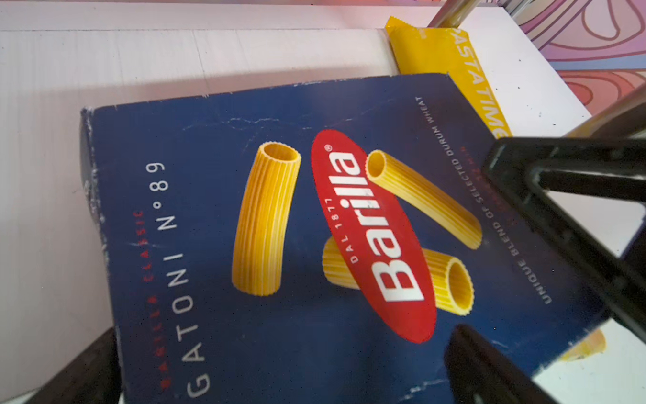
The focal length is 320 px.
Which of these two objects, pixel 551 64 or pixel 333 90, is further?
pixel 551 64

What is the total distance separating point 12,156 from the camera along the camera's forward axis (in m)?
0.154

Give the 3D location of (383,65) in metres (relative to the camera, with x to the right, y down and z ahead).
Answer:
(0.055, -0.121, 0.300)

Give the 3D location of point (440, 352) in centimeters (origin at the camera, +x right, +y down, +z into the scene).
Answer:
(4.2, 5.0, 13.1)

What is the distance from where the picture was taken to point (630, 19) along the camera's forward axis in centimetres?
53.1

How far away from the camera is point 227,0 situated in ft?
1.212

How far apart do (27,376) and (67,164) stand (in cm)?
9.6

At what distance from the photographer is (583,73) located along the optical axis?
1.967ft

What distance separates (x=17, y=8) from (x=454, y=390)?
1.414 ft

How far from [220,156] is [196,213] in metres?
0.025

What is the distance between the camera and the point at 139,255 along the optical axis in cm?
10.3

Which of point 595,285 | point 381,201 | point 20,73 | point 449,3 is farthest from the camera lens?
point 449,3

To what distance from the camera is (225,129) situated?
0.435 ft

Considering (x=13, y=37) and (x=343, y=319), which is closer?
(x=343, y=319)

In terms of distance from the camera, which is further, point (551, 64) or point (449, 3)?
point (551, 64)

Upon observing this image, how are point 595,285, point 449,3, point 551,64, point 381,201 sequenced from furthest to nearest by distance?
point 551,64 > point 449,3 > point 381,201 > point 595,285

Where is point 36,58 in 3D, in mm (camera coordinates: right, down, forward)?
(-182, -85, 175)

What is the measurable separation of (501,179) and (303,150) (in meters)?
0.076

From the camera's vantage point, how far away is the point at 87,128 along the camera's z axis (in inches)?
4.40

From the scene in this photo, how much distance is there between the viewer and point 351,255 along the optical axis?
0.133 metres

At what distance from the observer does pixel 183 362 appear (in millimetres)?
98

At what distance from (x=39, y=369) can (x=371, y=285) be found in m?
0.145
